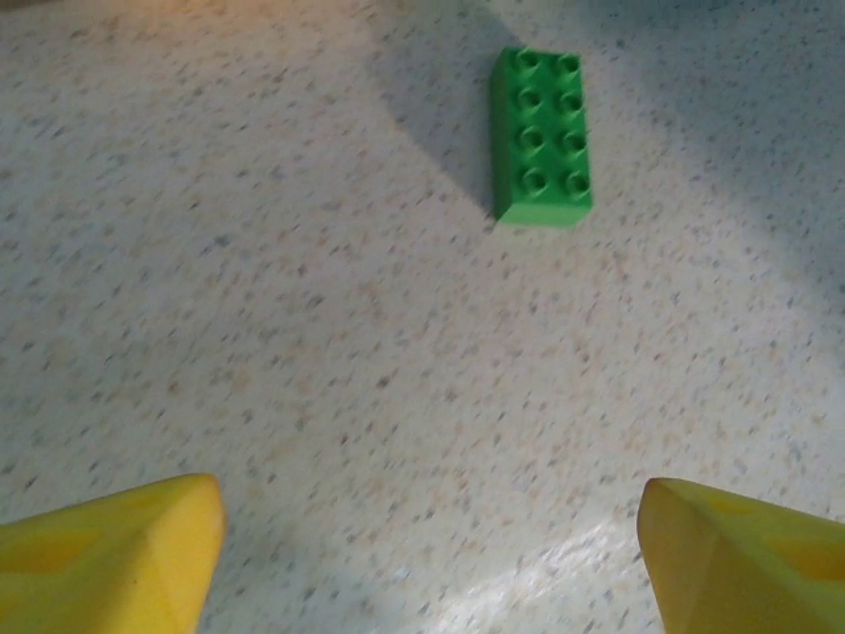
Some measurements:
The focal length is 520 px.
From the end effector fingertips to the green lego it is 0.15 m.
